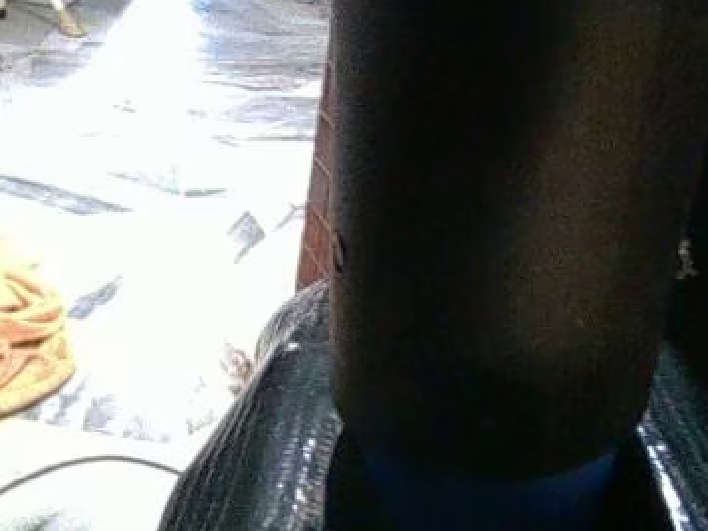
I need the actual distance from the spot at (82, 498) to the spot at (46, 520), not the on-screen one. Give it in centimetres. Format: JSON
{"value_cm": 4.9}
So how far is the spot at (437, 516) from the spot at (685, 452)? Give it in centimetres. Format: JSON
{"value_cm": 1.9}
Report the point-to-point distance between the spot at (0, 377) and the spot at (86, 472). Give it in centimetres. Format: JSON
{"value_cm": 21.2}
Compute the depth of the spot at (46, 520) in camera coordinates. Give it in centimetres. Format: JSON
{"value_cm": 99.0}
